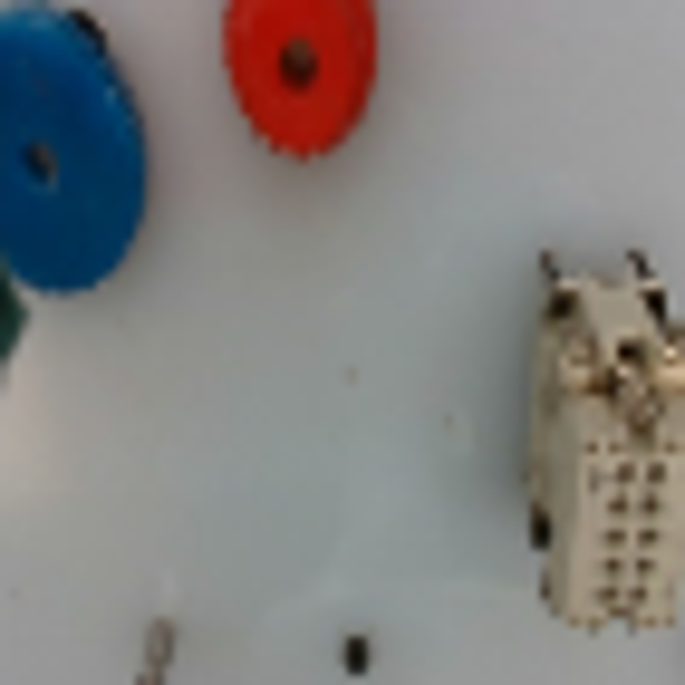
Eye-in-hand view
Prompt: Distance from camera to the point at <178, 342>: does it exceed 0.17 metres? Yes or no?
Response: Yes

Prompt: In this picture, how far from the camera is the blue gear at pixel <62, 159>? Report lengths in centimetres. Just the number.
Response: 25.7

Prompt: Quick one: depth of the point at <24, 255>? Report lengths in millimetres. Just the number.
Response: 272

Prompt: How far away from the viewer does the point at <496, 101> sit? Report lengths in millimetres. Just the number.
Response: 248

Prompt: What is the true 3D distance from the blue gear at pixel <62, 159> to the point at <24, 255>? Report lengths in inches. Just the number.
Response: 1.7

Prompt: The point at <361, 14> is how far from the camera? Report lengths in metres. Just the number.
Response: 0.224

